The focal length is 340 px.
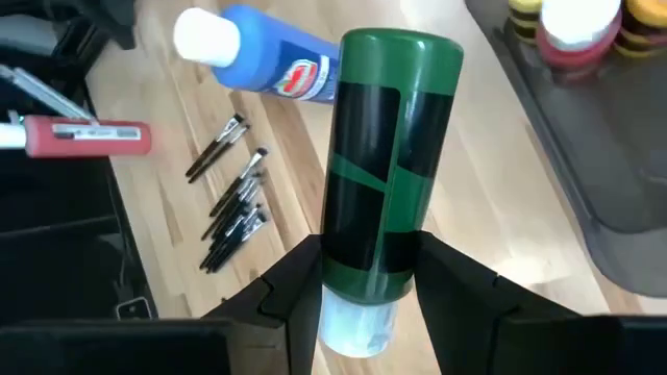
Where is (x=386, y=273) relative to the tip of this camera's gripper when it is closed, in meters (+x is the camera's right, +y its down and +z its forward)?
(0.003, 0.007, -0.007)

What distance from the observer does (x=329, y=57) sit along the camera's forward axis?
0.25m

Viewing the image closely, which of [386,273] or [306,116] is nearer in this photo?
[386,273]

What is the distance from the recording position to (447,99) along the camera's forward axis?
0.09 m

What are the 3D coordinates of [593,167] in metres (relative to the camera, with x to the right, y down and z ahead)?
(0.172, -0.015, 0.228)

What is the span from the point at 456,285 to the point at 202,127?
1.427 feet

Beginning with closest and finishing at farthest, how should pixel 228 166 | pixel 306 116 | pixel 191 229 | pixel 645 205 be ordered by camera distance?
pixel 645 205, pixel 306 116, pixel 228 166, pixel 191 229

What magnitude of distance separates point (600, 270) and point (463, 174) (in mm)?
114

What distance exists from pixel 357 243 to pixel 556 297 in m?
0.22

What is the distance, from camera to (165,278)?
524 mm

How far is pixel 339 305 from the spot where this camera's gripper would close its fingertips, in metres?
0.02

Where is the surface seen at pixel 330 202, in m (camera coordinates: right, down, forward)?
(-0.003, 0.004, 0.103)

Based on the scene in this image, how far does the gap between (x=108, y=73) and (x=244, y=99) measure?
33.1 cm

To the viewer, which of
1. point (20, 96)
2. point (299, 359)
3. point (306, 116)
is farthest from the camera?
point (20, 96)

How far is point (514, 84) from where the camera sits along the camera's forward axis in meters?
0.25

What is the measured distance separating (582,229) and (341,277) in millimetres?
214

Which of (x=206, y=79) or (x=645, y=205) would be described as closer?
(x=645, y=205)

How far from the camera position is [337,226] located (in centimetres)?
10.2

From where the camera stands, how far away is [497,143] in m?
0.26

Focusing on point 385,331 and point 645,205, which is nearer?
point 385,331

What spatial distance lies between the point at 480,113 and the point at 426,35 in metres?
0.20

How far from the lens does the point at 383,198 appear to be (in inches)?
3.73

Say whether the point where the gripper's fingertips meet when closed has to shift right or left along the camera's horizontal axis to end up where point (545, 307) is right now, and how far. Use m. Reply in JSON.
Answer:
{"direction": "right", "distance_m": 0.026}

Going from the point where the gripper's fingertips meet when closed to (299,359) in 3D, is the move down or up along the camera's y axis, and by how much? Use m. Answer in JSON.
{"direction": "down", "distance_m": 0.017}

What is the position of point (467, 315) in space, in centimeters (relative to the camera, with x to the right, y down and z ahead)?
(2.6, 2.6, 6.8)

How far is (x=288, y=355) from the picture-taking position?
0.06 m

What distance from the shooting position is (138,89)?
20.29 inches
